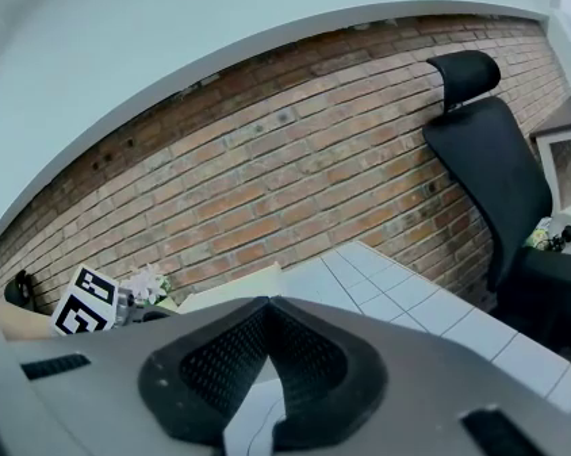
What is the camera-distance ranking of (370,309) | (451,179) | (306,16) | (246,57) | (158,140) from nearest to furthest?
(370,309)
(306,16)
(246,57)
(158,140)
(451,179)

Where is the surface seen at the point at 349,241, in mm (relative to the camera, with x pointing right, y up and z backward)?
(209, -46, -663)

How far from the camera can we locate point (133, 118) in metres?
0.572

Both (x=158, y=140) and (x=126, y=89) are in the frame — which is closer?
(x=126, y=89)

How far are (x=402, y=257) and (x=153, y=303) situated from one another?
0.806 m

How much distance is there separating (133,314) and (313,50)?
2.859ft

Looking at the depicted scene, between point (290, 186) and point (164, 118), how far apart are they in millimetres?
508

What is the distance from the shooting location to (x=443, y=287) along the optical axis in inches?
27.78

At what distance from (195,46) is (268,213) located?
0.561 m

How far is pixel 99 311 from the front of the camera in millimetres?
170

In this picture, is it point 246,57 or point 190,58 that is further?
point 246,57

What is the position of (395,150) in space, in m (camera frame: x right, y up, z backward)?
(0.378, 0.250, -0.623)

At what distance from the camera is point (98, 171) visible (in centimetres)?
59.7

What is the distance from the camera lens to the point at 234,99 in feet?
1.906

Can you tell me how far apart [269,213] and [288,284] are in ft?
0.743

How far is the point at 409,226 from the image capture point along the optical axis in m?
0.663

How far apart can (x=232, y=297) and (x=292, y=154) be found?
447 millimetres

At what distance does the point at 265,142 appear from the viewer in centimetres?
60.8

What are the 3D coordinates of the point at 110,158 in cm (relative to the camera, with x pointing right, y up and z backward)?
(-67.1, 24.9, -59.2)

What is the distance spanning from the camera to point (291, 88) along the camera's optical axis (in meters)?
0.582

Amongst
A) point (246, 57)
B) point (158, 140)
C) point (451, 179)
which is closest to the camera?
point (246, 57)

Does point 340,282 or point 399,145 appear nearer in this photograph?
point 340,282

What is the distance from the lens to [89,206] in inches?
24.29
